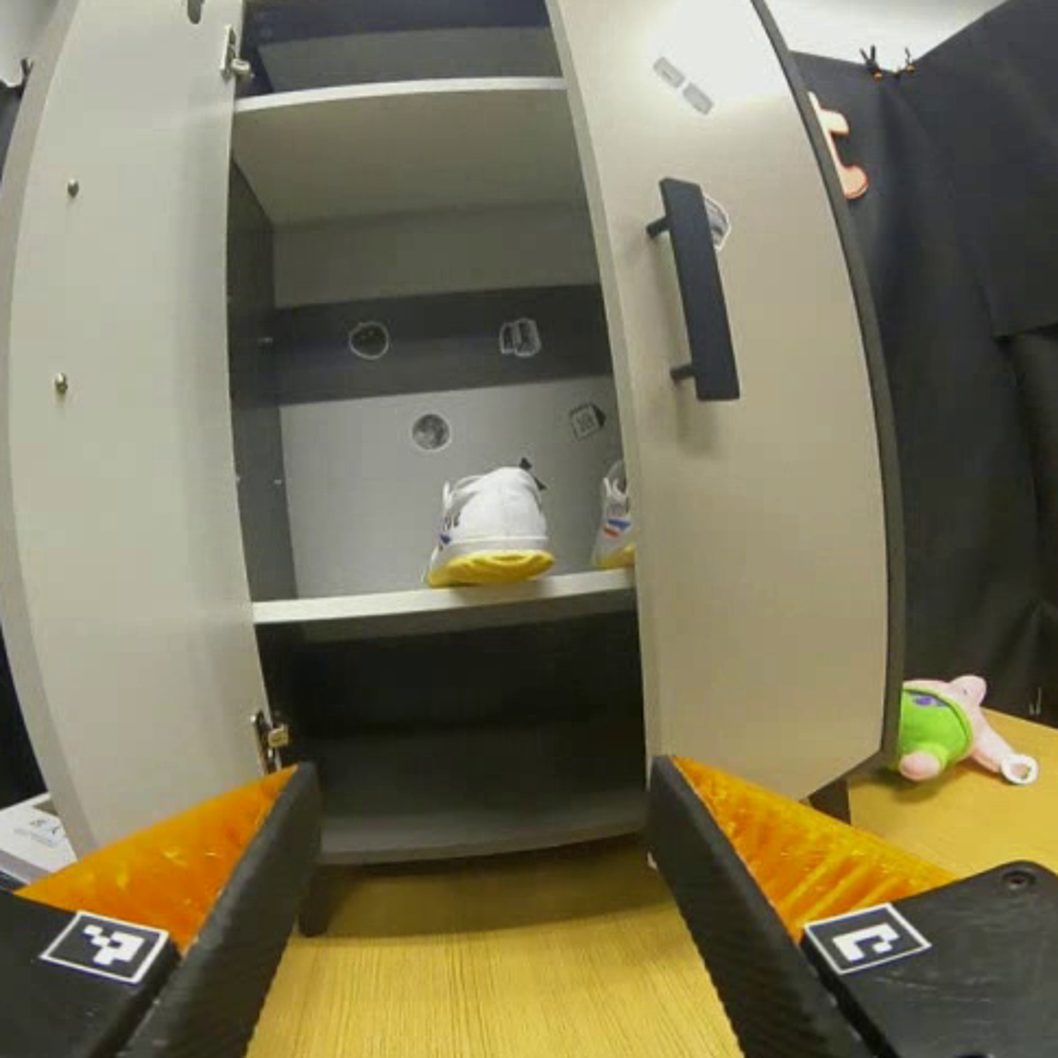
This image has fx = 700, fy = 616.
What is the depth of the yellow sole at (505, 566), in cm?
44.4
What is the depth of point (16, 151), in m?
0.186
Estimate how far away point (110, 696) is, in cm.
21.9
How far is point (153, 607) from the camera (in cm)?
27.7
